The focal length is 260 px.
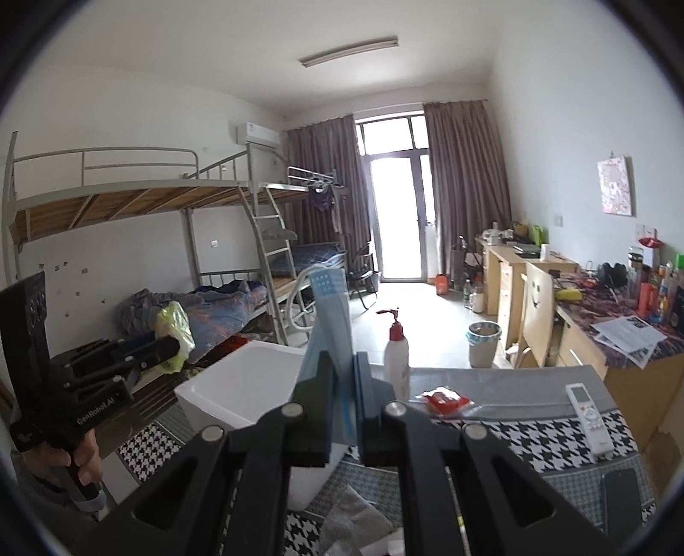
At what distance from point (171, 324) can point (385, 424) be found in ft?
0.632

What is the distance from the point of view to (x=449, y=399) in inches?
16.06

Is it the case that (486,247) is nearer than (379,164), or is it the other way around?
(486,247)

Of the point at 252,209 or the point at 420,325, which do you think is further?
the point at 420,325

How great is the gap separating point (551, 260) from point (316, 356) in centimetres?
202.6

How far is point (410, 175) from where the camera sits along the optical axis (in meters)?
3.592

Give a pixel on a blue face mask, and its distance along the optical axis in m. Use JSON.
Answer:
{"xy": [331, 317], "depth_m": 0.113}

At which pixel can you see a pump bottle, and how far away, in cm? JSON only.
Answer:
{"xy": [396, 355], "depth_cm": 40.1}

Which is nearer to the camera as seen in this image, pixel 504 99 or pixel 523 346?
pixel 523 346

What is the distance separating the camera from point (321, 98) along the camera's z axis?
331.2 centimetres

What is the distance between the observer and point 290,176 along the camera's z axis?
8.358 feet

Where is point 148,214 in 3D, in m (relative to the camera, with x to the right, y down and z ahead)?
(-1.843, -0.734, 1.914)

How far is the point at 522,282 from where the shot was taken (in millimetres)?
1473

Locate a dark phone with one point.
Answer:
(626, 496)

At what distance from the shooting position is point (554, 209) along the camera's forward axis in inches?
62.61

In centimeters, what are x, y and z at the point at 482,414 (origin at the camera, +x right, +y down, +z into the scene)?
(24.8, 21.8, 38.2)

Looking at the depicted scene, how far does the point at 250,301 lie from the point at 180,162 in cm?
187.8

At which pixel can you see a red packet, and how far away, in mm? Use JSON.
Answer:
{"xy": [445, 400], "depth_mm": 412}

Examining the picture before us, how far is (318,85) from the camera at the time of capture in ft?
9.456

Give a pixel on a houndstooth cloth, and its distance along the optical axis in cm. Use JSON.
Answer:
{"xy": [535, 441], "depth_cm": 28.3}

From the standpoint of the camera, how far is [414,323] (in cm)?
257.5

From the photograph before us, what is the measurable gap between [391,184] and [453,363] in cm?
290.1

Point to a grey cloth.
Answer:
(355, 522)
